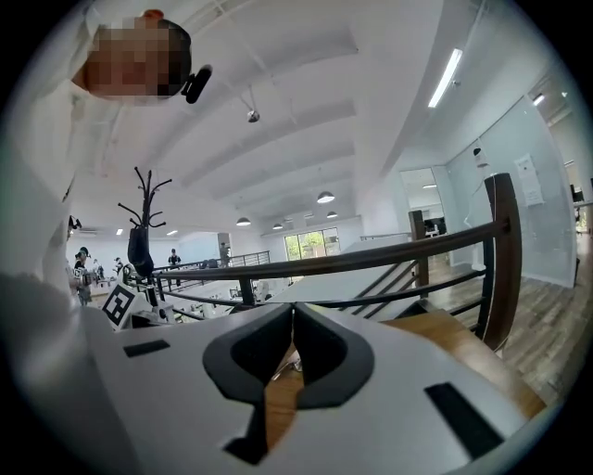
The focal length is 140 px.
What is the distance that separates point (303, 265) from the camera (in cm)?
67.3

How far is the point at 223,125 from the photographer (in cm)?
236.7

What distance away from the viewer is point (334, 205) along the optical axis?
6.523 metres

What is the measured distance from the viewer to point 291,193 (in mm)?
5776

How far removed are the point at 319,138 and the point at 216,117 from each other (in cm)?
248.8

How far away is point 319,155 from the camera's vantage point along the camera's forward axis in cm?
386.8

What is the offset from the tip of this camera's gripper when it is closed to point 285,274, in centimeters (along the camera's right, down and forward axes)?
(-5.8, 14.5, 60.3)

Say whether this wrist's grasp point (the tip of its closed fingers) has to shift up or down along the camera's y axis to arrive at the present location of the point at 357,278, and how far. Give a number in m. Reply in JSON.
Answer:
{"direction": "down", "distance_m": 0.621}

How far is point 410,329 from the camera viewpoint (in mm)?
388

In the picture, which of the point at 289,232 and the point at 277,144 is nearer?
the point at 277,144

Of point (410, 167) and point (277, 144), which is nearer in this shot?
point (410, 167)

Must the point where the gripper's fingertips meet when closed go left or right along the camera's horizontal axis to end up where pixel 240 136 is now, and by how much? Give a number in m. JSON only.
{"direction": "left", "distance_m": 1.384}

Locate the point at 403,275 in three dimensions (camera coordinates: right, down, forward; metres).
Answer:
(1.595, 0.596, 1.798)

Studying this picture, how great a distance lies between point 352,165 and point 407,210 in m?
2.723

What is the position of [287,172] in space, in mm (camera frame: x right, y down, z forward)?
(-363, -2174, 4537)

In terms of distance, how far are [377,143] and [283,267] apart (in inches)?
103.72

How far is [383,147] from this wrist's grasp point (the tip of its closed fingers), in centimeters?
266.2

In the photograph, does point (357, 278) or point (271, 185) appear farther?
point (271, 185)

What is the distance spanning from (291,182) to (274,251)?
3.321 meters

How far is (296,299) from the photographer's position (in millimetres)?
2231

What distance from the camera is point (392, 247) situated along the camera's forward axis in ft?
1.818

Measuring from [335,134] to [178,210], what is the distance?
5698 millimetres

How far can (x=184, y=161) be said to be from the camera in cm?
302.2

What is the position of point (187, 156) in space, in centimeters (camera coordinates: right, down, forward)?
(-296.1, -212.7, 287.9)

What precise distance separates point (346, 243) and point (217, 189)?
5827 millimetres

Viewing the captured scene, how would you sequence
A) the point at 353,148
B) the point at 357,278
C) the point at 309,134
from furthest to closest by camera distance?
the point at 353,148 > the point at 309,134 > the point at 357,278

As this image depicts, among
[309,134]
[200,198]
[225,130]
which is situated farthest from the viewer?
[200,198]
